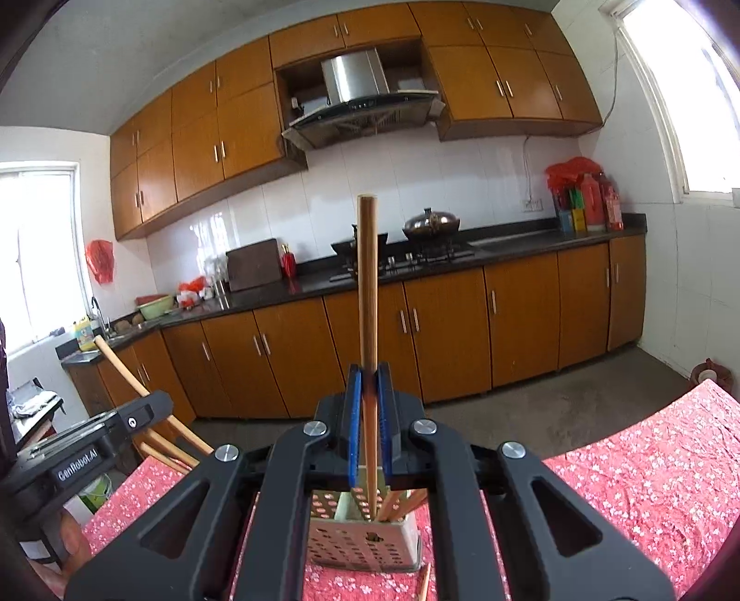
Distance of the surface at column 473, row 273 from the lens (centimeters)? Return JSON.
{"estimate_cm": 125.0}
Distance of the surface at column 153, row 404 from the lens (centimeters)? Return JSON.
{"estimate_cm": 13.3}
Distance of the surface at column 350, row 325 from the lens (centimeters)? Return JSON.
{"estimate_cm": 135.4}
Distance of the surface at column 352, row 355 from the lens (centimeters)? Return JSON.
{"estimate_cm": 139.3}
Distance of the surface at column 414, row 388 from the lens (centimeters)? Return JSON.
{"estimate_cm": 142.8}
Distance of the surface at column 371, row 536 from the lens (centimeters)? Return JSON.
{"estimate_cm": 18.2}
